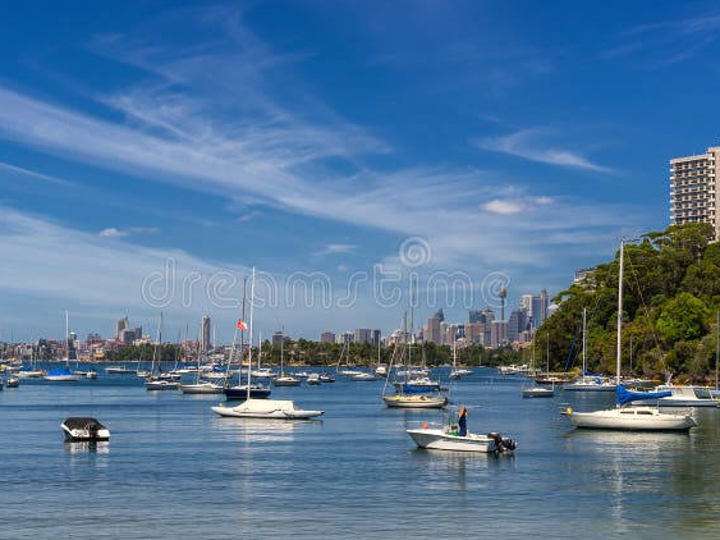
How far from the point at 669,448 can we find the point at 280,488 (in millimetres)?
33869

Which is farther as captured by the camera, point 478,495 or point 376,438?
point 376,438

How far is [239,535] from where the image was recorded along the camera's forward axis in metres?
35.5

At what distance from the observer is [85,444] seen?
7074cm

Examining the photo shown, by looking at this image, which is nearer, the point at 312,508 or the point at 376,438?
the point at 312,508

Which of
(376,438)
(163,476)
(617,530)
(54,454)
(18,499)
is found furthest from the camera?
(376,438)

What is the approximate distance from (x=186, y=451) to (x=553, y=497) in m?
30.8

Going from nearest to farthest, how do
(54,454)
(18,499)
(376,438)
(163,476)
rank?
(18,499), (163,476), (54,454), (376,438)

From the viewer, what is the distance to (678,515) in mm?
40616

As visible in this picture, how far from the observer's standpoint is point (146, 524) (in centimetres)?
3766

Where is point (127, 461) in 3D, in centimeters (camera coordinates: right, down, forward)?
(-1455, 1196, 6072)

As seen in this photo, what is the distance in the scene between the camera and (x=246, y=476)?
53279 millimetres

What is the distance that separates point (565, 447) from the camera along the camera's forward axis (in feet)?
232

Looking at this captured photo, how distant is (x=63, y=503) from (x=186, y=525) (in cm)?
816

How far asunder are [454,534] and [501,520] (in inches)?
149

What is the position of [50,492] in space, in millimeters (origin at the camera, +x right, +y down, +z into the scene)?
(-14797, 10615, 46339)

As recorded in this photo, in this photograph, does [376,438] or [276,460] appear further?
[376,438]

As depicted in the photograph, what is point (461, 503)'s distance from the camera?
141 feet

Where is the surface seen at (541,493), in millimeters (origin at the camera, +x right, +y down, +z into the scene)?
(8593, 10576, 46502)

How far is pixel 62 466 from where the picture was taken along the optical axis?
57239mm

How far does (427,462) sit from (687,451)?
2079 cm

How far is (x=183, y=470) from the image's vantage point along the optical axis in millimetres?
56085

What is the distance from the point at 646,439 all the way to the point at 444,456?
2401 cm
